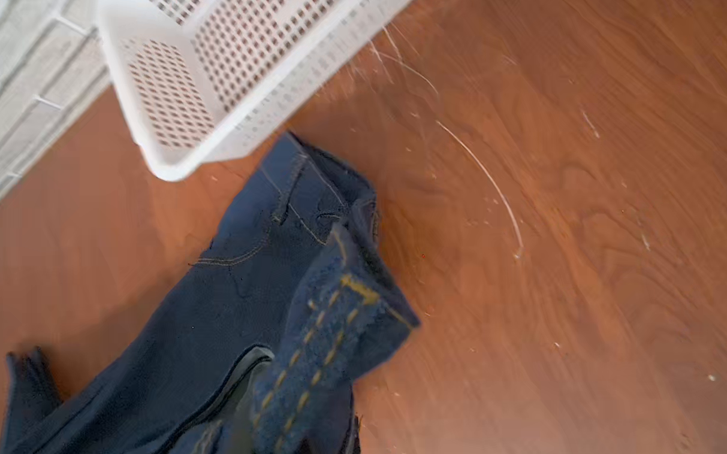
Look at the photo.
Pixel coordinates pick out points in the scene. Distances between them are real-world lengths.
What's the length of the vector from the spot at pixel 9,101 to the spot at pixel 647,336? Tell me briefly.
Roughly 73.0 centimeters in a straight line.

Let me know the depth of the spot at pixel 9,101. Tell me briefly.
Roughly 47.2 centimeters from the viewpoint.

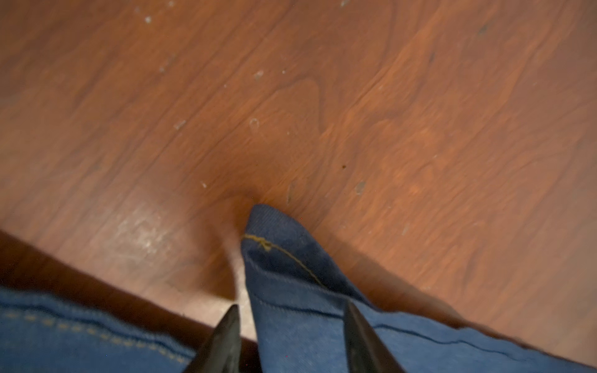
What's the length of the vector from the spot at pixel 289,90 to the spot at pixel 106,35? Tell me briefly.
Roughly 5.8 centimeters in a straight line.

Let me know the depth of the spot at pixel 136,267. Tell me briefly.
Roughly 8.3 centimeters from the viewpoint.

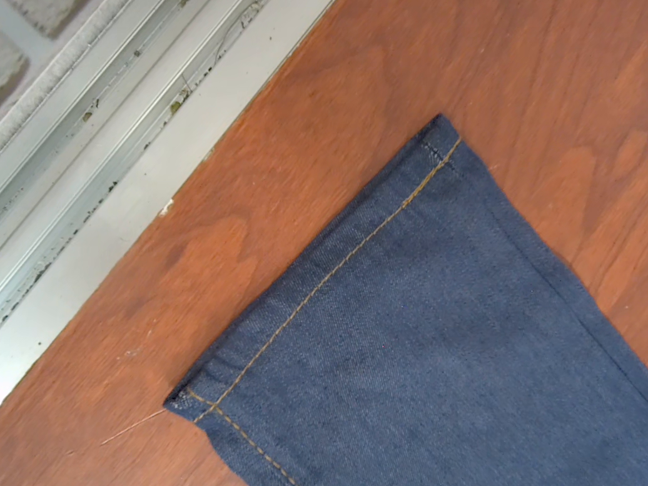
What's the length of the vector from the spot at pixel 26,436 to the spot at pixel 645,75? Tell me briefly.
Roughly 31.9 centimeters in a straight line.

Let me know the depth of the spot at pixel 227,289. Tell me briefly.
Roughly 18.2 centimeters from the viewpoint.

